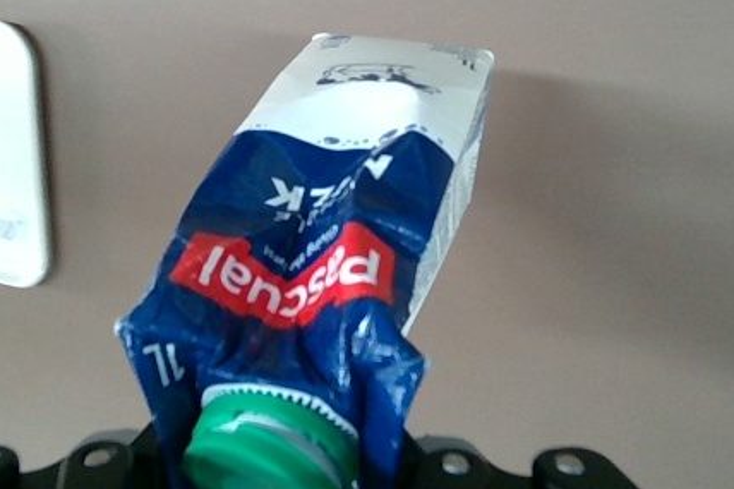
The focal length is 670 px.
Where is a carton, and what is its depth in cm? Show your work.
Location: (326, 247)
Edges: (158, 270), (406, 332)
Apparent size = √((406 - 158)² + (332 - 270)²) = 256 px
Real size ≈ 4.9 cm
Depth = focal length × real size / apparent size = 670 × 4.9 / 256 = 12.8 cm
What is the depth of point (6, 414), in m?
0.616
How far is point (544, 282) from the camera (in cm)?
41.5
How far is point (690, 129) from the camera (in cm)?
36.6
